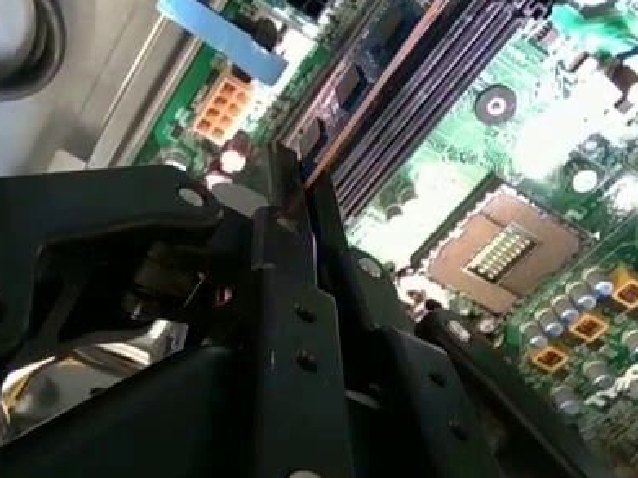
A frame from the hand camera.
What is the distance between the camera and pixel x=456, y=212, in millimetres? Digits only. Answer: 211
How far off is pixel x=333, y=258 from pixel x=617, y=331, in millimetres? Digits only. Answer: 163
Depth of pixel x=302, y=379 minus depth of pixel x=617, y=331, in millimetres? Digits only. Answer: -167
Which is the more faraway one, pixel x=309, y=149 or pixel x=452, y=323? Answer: pixel x=309, y=149
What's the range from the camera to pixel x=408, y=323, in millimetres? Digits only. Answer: 116
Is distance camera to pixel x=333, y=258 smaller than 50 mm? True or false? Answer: False
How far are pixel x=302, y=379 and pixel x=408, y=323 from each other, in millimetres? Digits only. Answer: 41
